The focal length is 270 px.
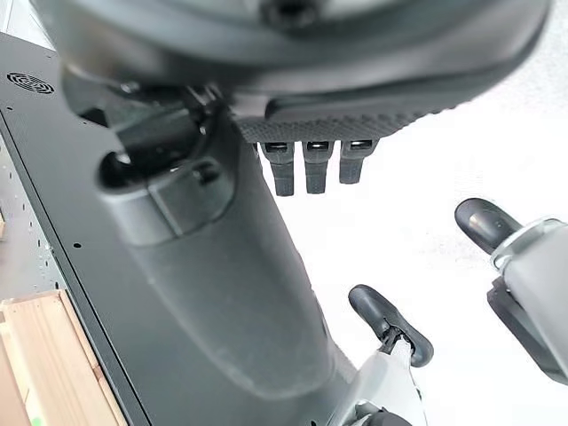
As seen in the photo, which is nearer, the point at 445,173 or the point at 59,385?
the point at 59,385

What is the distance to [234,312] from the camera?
0.067 meters

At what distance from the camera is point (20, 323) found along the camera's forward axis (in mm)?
338

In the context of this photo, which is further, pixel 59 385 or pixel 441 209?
pixel 441 209

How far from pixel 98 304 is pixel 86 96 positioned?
449 mm

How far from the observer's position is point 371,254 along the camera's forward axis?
59.3 centimetres

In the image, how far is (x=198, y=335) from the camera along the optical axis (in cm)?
6.9

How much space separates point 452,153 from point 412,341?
38.2 cm

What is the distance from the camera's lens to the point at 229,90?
0.181ft

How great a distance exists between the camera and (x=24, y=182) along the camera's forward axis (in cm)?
49.6

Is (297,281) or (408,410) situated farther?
(408,410)

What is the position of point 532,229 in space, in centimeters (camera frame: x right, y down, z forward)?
(20.1, 0.8, 21.6)

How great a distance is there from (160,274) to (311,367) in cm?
5.3

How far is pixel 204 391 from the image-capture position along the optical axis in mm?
388

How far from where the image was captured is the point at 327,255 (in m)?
0.641

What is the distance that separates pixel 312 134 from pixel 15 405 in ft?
1.395

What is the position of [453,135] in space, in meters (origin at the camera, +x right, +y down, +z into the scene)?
(0.324, -0.160, 0.514)

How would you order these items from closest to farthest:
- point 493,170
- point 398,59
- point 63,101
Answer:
1. point 398,59
2. point 493,170
3. point 63,101

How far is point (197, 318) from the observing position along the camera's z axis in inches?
2.58

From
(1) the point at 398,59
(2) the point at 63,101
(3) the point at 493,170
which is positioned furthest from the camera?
(2) the point at 63,101

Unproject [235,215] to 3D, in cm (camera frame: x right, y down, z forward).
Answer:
(-1.1, -0.1, 6.1)

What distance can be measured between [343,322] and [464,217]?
340mm
